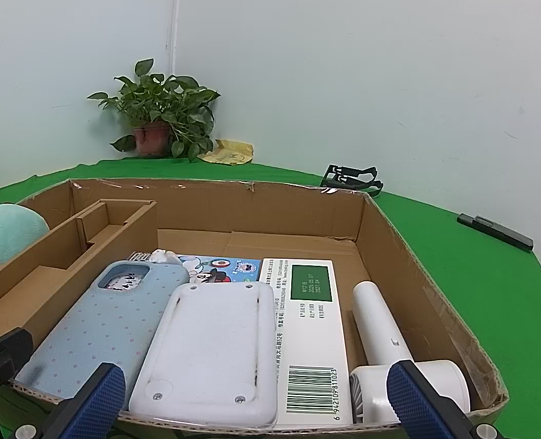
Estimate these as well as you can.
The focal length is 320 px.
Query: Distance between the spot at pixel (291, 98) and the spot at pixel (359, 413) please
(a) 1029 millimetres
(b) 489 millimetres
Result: a
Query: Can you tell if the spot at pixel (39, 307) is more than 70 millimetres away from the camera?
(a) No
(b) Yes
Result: b
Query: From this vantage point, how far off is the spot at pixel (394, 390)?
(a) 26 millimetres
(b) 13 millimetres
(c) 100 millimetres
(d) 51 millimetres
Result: c
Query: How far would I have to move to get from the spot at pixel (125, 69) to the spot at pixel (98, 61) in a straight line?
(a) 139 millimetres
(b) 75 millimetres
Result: a
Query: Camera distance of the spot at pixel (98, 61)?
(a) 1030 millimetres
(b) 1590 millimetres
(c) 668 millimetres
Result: a
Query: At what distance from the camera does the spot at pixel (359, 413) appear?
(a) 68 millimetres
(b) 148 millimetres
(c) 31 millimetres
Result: b
